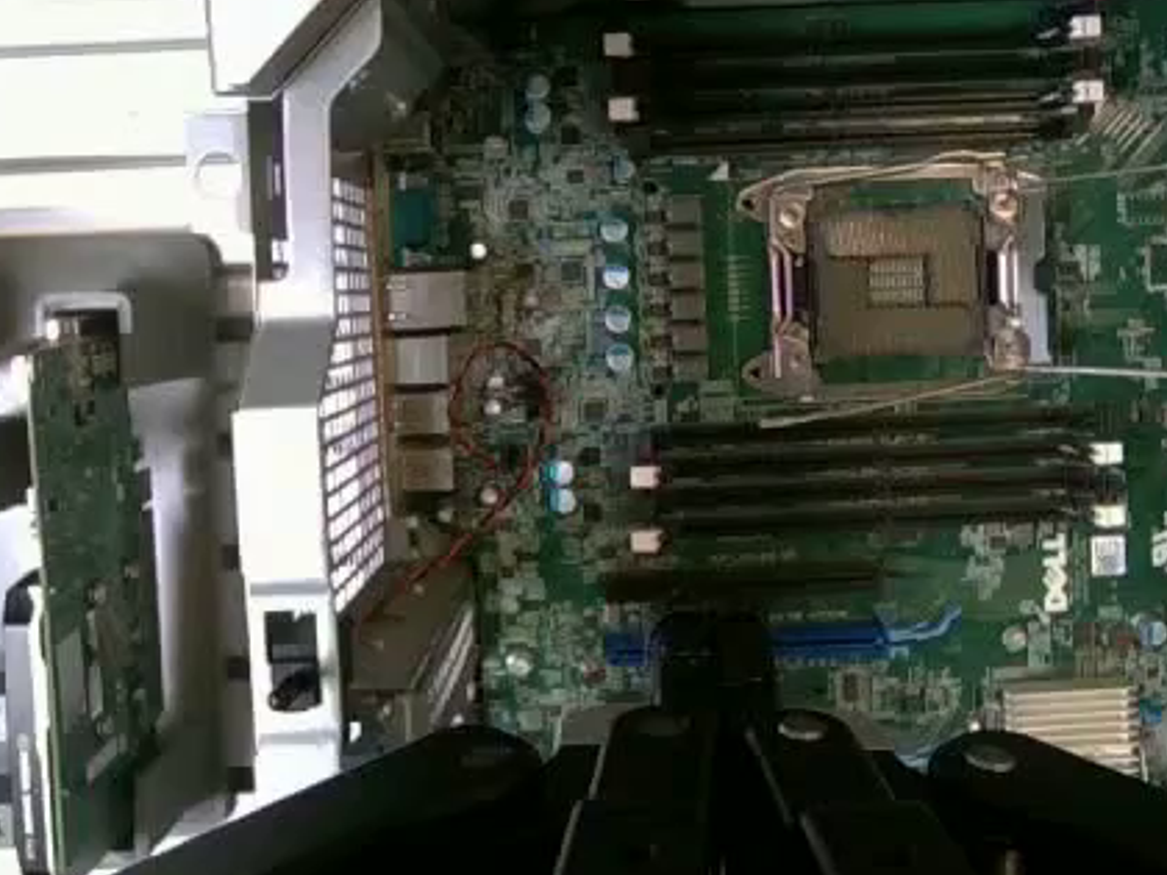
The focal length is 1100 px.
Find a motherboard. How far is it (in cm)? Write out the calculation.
Position in the image: (809, 318)
Opposite edges: (844, 10), (858, 716)
Size in the image = √((858 - 844)² + (716 - 10)²) = 706 px
Actual size ≈ 23.2 cm
Depth = focal length · actual size / size in the image = 1100 · 23.2 / 706 = 36.1 cm
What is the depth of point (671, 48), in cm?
35.4
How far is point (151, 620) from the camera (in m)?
0.354
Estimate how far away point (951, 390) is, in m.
0.356
